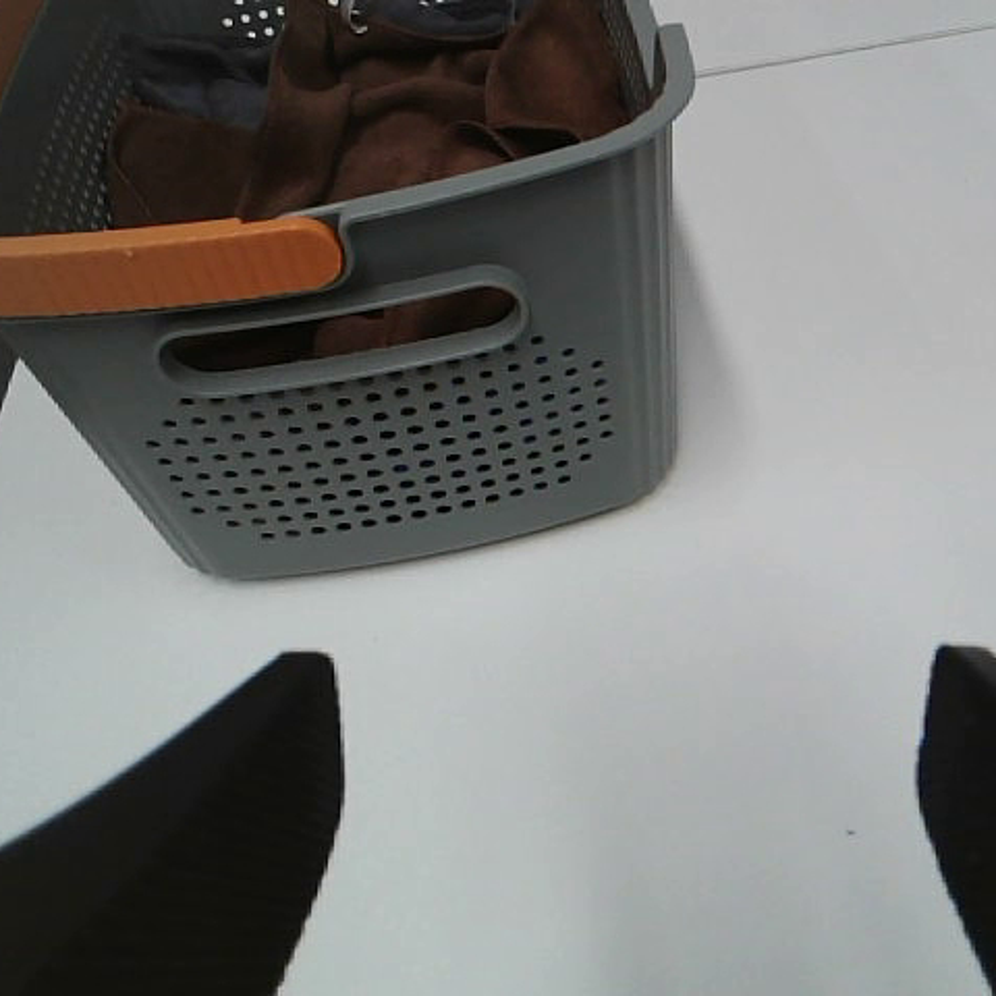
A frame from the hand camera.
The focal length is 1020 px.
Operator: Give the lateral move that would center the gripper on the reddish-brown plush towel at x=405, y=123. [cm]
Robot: Left by 10.3 cm
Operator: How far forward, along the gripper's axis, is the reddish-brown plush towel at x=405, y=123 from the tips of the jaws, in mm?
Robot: 429 mm
